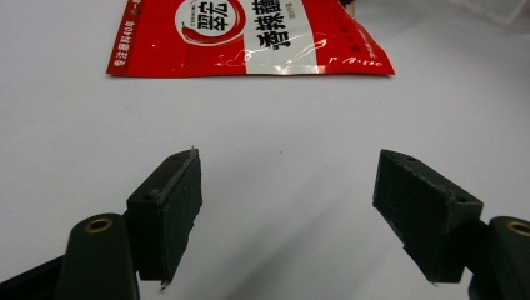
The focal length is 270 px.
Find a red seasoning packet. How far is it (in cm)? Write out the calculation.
Location: (184, 38)
Edges: (116, 38), (371, 38)
Span in pixels = 371 − 116 = 255 px
Real span ≈ 21.8 cm
Depth = focal length × real span ÷ span in pixels = 270 × 21.8 ÷ 255 = 23.1 cm
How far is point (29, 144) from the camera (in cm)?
16.1
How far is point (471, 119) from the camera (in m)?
0.21
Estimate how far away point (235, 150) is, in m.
0.17
